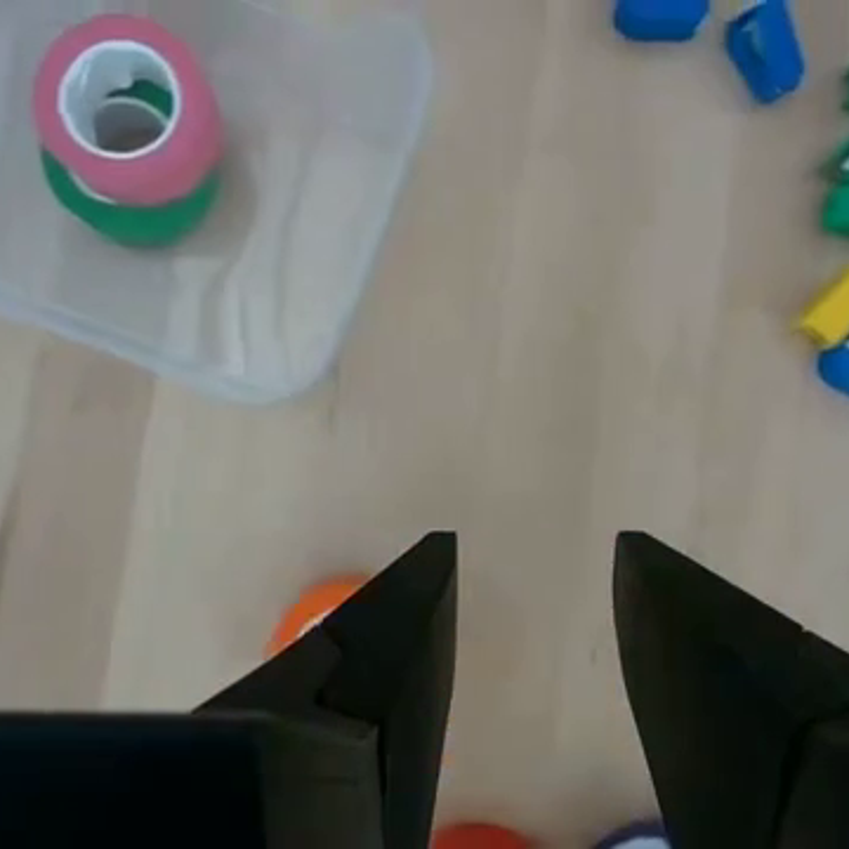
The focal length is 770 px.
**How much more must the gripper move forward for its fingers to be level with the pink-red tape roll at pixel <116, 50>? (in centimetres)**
about 20.1 cm

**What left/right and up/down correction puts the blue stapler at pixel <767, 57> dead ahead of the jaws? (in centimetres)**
12.1 cm to the right and 9.6 cm up

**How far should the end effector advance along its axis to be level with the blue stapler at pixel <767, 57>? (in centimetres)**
about 26.8 cm

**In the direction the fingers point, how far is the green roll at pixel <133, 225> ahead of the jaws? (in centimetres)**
about 21.0 cm

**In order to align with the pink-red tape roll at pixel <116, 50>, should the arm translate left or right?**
left

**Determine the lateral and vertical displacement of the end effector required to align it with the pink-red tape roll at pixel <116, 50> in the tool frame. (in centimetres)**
13.3 cm to the left and 9.1 cm up

